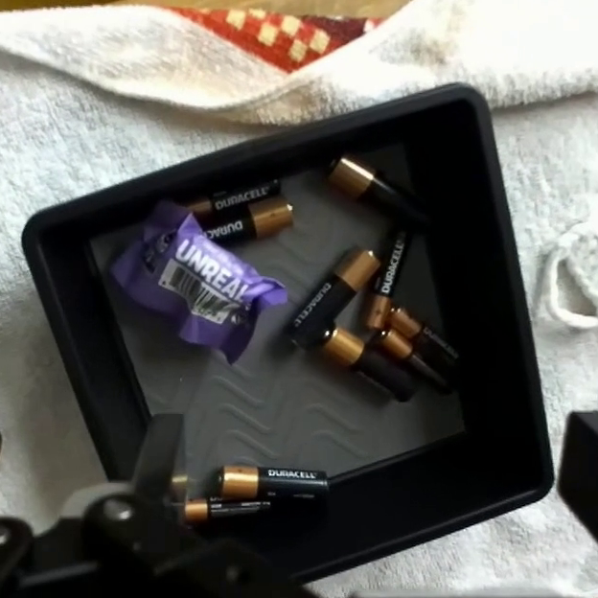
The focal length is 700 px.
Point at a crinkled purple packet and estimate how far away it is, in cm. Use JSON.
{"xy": [184, 276], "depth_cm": 26.4}
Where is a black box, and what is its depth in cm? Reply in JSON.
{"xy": [448, 485], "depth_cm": 31.1}
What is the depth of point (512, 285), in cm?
26.5
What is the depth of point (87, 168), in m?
0.283
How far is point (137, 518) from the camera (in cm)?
11.3
